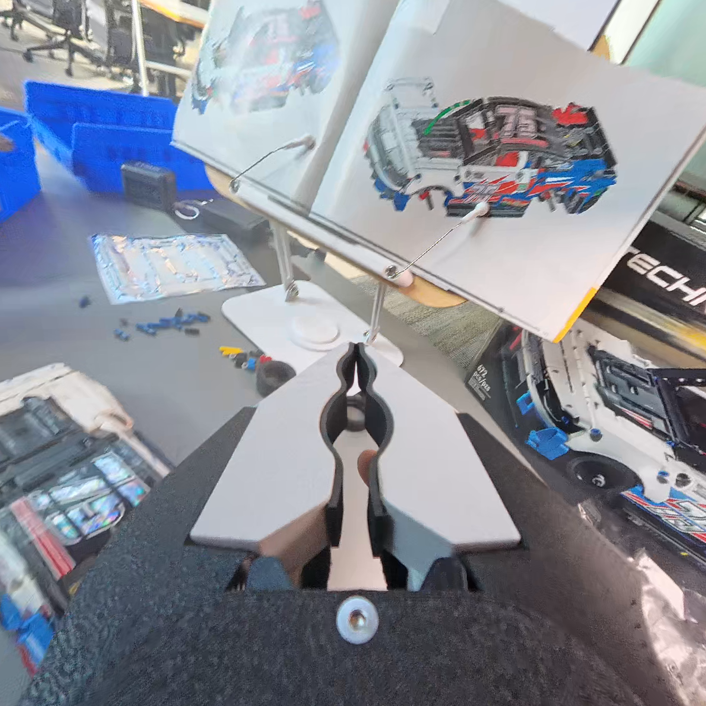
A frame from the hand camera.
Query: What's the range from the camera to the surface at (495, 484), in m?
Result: Maybe 0.072 m.
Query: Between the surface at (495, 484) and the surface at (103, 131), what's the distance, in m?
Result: 0.754 m or so.
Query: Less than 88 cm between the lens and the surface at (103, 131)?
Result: yes
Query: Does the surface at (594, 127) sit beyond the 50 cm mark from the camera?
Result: no
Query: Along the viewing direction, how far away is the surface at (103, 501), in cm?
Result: The surface at (103, 501) sits about 20.7 cm away.
